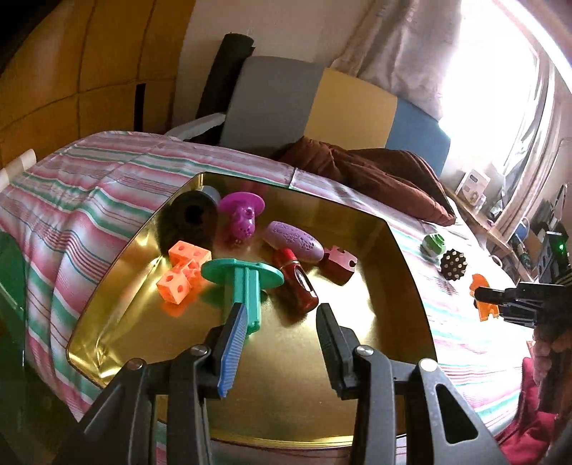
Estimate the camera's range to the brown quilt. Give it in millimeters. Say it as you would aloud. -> four hundred seventy-three millimetres
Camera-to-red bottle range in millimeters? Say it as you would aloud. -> two hundred eleven millimetres
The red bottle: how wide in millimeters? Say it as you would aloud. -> twenty-three millimetres
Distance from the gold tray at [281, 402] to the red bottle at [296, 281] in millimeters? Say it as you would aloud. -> one hundred thirteen millimetres
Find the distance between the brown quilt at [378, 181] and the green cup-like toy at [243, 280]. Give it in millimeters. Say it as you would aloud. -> four hundred thirty-nine millimetres
